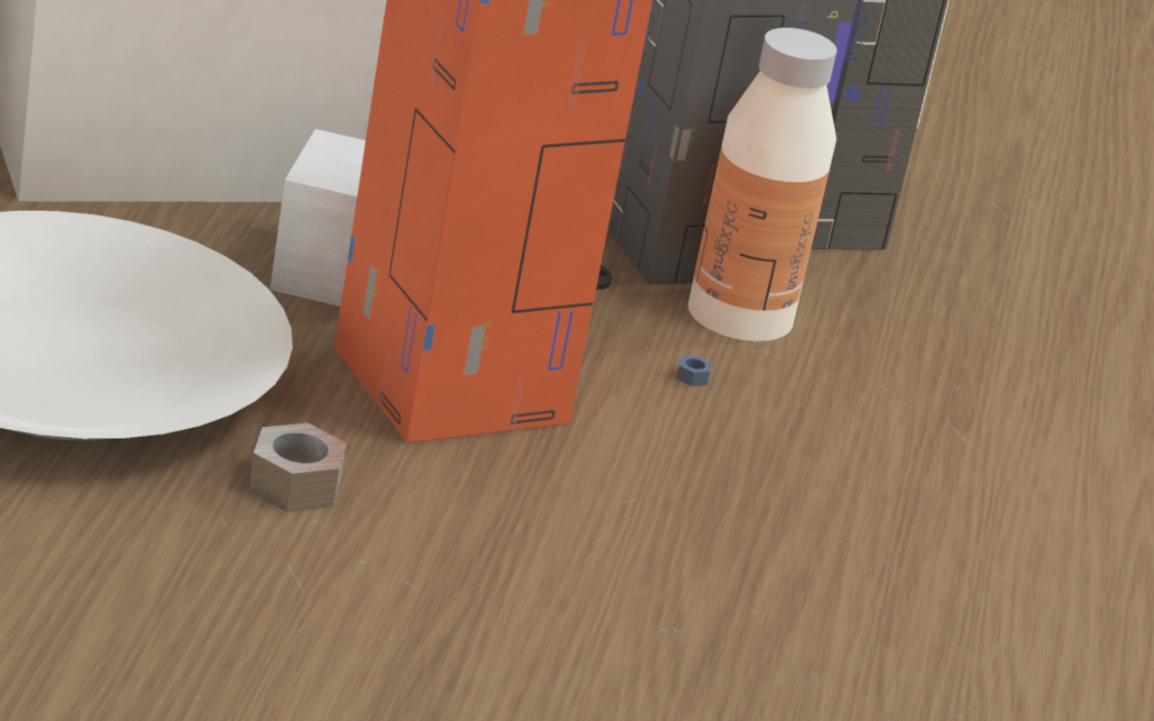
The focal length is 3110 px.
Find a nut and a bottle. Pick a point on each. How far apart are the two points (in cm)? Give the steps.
Nut: at (693, 370), depth ≈ 127.6 cm
Bottle: at (767, 192), depth ≈ 128.5 cm
Difference across the image ≈ 8.0 cm
Depth difference = 128.5 - 127.6 = 0.9 cm
Straight-line distance = √(difference across the image² + depth difference²) = √(8.0² + 0.9²) = 8.1 cm
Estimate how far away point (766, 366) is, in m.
1.304
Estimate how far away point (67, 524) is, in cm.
111.5
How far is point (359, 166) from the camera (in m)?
1.285
